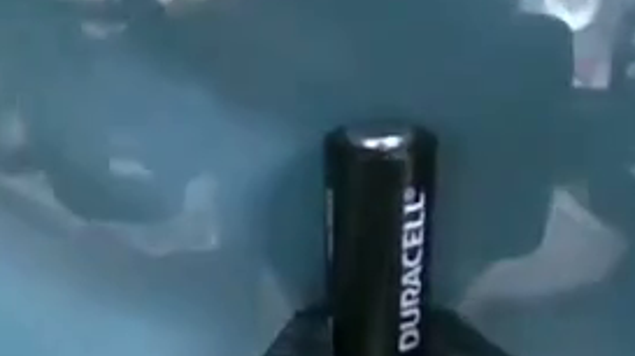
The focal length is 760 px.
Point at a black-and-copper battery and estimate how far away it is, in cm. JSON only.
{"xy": [380, 154], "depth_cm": 9.0}
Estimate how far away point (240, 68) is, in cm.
9.6
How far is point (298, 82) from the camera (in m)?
0.096
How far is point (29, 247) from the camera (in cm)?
10.9
